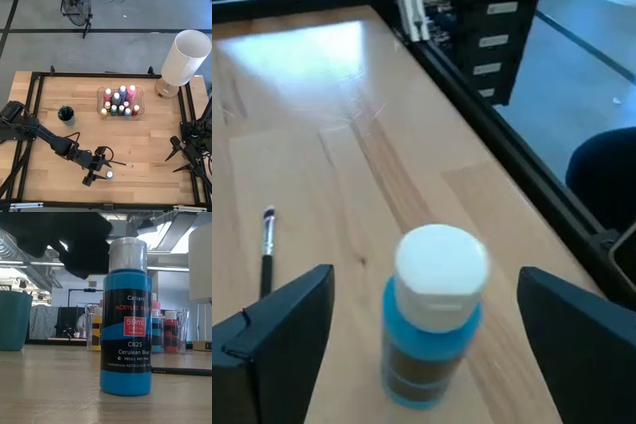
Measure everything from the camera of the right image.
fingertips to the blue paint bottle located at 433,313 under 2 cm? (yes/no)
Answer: yes
